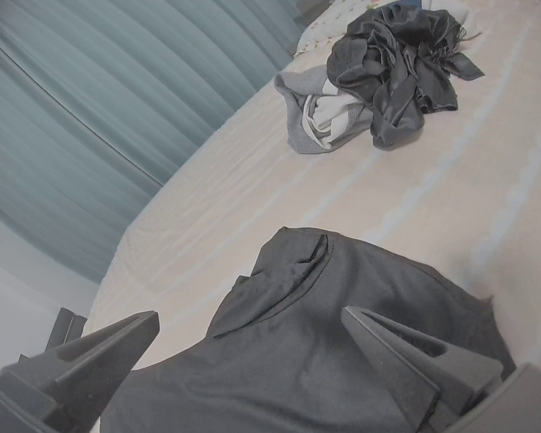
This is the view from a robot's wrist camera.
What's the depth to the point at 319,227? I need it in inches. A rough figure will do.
The point at 319,227 lies at roughly 9 in from the camera.
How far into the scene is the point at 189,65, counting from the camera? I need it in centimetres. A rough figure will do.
The z-distance from the camera to the point at 189,65 is 100 cm.
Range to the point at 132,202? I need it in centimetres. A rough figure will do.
Along the camera's viewing axis, the point at 132,202 is 139 cm out.
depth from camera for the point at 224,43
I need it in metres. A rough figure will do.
In this image, the depth of the point at 224,43 is roughly 0.98 m.
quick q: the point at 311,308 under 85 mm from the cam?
No
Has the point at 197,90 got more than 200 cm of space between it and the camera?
No
